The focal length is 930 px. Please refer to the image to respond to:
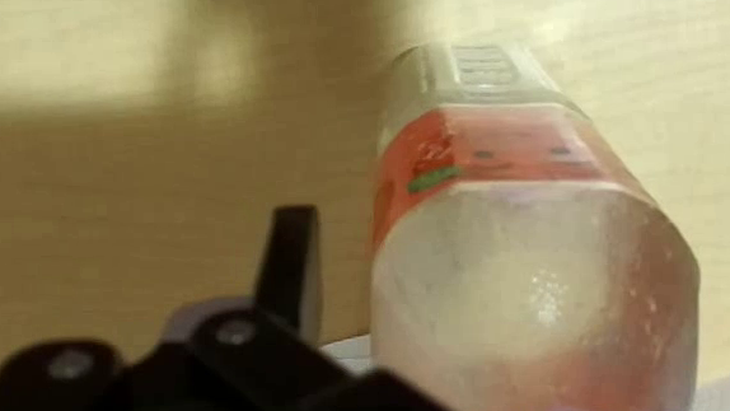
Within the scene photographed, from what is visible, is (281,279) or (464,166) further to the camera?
(464,166)

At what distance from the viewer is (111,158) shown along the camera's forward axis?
0.46 m

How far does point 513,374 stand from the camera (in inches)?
7.82

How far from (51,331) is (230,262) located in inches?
3.98

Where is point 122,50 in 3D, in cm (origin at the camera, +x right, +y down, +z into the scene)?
(-11.4, -7.4, 44.2)

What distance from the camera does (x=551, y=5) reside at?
427mm

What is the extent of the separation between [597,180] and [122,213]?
12.00 inches

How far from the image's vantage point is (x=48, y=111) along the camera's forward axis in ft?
1.49

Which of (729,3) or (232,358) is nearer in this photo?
(232,358)

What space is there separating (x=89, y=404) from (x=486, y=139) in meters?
0.16

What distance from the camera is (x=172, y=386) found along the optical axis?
115mm

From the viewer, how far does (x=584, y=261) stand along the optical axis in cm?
20.5

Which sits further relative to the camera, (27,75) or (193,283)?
(193,283)

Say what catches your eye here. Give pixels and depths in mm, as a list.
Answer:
- bottle (533, 293): 202 mm

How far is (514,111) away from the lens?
0.28 meters

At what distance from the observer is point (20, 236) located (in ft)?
1.55

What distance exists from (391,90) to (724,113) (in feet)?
0.54

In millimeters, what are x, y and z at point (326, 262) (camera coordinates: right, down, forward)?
(-19, 28, 470)
